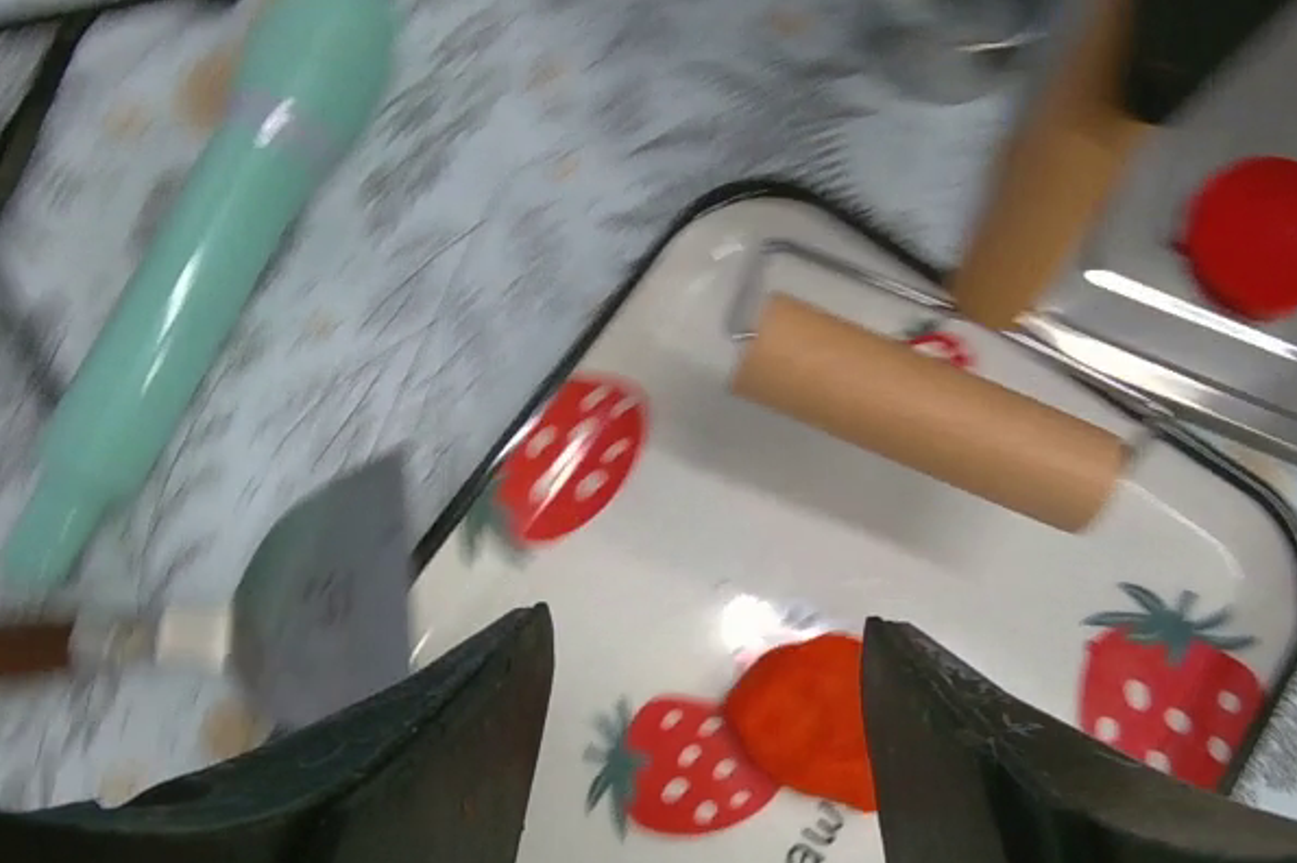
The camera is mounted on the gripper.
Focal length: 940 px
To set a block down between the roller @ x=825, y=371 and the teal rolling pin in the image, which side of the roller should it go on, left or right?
left
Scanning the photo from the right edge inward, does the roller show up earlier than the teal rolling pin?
yes
